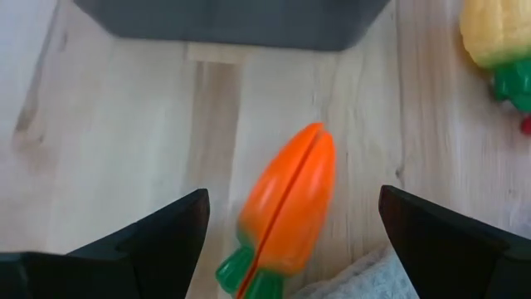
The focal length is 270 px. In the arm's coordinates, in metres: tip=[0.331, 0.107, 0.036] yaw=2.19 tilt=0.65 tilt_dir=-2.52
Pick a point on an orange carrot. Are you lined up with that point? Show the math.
Orange carrot: at (285, 207)
Going straight down, the gripper lands at: (291, 202)
Error right in the image ~ -0.003 m
Error up in the image ~ -0.002 m
Image right, in the arm's axes = (cos(yaw), sin(yaw)) = (cos(2.19), sin(2.19)) = (-0.580, 0.814)
Image up, in the arm's axes = (-sin(yaw), cos(yaw)) = (-0.814, -0.580)
Move = error right * image right + error up * image up = -0.003 * (-0.580, 0.814) + (-0.002) * (-0.814, -0.580) = (0.003, -0.001) m
Goal = tip + move = (0.331, 0.107) + (0.003, -0.001) = (0.334, 0.106) m
Length of the move = sqrt(0.003**2 + (-0.001)**2) = 0.003 m
Lined up (within 0.02 m)? 0.003 < 0.02, so yes
